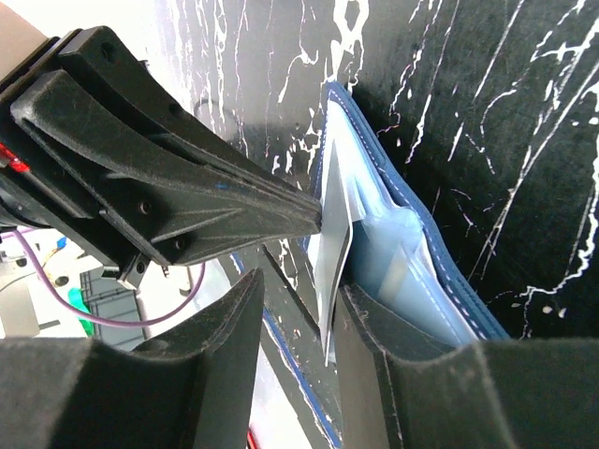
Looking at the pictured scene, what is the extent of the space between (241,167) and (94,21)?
598 mm

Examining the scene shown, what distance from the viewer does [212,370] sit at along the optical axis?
0.214ft

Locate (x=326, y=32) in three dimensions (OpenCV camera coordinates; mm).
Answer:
(11, -82, 153)

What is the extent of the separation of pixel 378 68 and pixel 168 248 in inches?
4.91

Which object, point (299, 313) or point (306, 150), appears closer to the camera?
point (306, 150)

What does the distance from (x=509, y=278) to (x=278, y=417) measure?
348 mm

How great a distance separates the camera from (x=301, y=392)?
0.976 ft

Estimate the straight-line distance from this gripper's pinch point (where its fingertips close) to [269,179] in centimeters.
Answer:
4.7

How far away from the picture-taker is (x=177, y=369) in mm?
47

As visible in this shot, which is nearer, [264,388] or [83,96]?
[83,96]

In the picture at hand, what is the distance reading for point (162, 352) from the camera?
67mm

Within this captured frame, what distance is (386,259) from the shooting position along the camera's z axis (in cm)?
11.5

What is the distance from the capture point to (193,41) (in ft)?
1.101

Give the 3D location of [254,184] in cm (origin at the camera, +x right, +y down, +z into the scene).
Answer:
(-2.0, -1.9, 16.3)

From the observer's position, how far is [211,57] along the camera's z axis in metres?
0.296

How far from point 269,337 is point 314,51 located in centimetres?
25.7

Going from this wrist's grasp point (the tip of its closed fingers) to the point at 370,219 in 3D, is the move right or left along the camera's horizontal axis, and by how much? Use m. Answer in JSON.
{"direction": "right", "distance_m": 0.024}

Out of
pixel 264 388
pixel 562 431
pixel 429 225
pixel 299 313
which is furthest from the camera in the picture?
pixel 264 388

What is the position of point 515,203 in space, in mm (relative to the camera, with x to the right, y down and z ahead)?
(57, -7, 97)

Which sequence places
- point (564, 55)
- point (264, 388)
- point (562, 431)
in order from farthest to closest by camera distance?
1. point (264, 388)
2. point (564, 55)
3. point (562, 431)

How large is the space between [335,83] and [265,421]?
439 millimetres

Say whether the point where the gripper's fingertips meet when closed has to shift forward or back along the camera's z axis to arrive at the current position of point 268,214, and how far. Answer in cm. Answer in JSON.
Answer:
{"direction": "forward", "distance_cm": 2.0}

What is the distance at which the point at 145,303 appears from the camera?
2683 millimetres

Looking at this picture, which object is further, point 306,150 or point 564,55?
point 306,150

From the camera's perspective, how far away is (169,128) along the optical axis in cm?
15.3

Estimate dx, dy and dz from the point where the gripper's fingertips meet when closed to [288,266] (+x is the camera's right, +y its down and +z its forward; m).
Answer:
(-0.006, 0.006, 0.106)

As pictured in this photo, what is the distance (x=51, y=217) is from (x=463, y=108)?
0.158 m
